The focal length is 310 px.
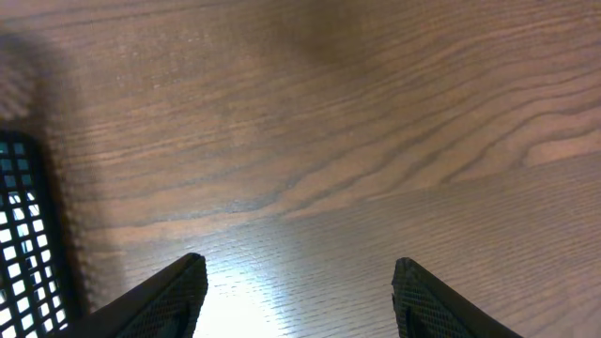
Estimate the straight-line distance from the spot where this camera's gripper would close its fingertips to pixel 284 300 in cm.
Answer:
19.4

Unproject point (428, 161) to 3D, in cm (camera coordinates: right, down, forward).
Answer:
(11.6, -0.5, 26.9)

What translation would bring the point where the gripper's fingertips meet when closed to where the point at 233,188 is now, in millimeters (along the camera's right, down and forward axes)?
(-55, -17, 169)

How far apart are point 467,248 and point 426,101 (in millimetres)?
137

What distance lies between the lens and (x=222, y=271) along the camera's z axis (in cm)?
26.7

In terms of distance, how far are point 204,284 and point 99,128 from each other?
226 mm

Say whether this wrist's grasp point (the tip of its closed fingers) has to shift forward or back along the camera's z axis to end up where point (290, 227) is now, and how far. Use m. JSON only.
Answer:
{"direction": "forward", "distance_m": 0.172}

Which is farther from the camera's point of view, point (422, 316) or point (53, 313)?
point (53, 313)

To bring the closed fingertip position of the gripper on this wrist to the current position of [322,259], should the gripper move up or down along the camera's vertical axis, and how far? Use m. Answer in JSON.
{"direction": "down", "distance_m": 0.047}

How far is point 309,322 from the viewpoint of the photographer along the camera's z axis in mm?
271

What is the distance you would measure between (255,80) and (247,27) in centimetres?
4.5

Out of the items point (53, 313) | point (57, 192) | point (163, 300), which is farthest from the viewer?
point (57, 192)

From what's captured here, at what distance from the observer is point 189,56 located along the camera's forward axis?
258 millimetres

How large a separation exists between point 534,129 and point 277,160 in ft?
0.761

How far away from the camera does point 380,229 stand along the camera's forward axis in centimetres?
27.0

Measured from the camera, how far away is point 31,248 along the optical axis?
0.230 meters

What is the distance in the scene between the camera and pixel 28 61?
0.833 ft

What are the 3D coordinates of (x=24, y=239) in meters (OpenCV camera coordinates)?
(-0.204, 0.054, 0.226)

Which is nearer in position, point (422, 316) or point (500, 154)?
point (422, 316)

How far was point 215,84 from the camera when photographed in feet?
0.853

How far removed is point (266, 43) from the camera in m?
0.260

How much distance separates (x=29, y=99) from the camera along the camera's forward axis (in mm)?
255

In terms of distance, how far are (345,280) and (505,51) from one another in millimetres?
248

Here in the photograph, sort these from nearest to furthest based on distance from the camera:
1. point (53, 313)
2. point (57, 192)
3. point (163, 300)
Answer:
1. point (163, 300)
2. point (53, 313)
3. point (57, 192)

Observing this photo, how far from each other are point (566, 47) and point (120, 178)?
409mm

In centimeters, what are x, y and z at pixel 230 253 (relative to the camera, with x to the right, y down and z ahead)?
(-5.9, 7.5, 26.6)
